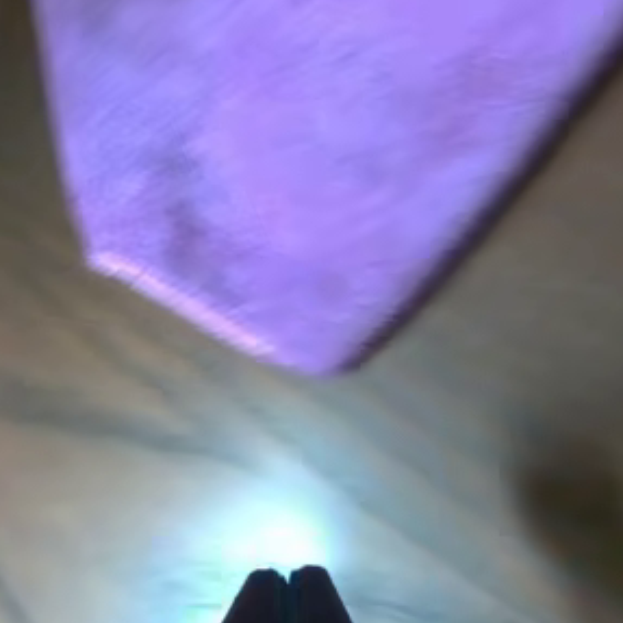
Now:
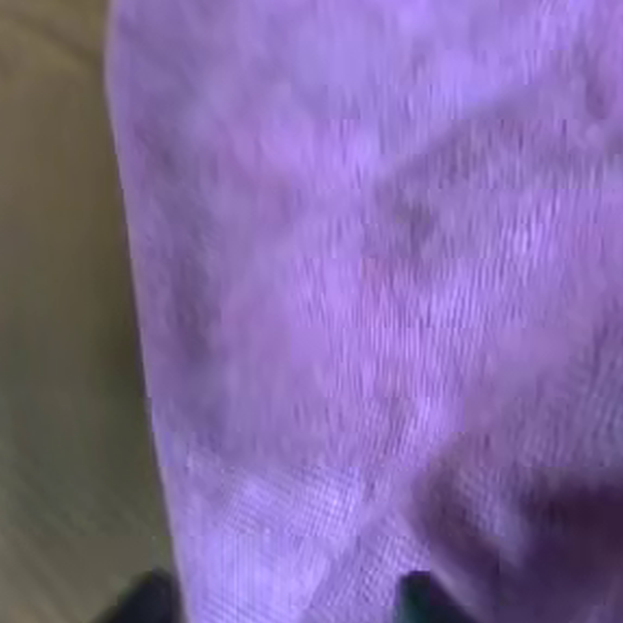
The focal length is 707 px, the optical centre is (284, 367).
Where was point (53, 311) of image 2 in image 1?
out of view
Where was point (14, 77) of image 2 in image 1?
out of view
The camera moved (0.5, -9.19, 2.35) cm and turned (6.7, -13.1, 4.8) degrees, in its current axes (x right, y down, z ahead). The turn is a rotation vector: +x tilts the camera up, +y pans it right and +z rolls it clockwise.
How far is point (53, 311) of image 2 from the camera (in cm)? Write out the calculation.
In image 1: out of view, so can't triangulate
Depth by eye ≈ 24.3 cm
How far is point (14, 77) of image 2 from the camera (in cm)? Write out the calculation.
In image 1: out of view, so can't triangulate
Depth by eye ≈ 28.6 cm
